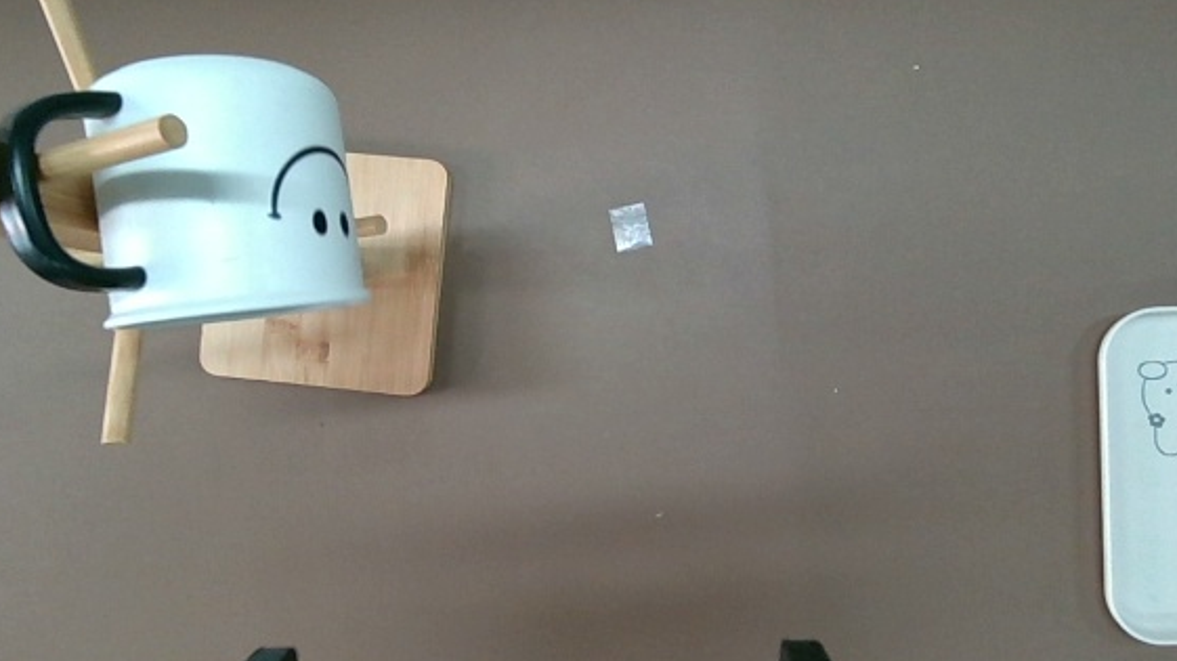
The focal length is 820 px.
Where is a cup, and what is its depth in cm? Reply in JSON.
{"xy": [233, 225], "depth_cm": 27.3}
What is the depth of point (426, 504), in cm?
55.9
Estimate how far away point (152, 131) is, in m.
0.222
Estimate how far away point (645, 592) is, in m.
0.551
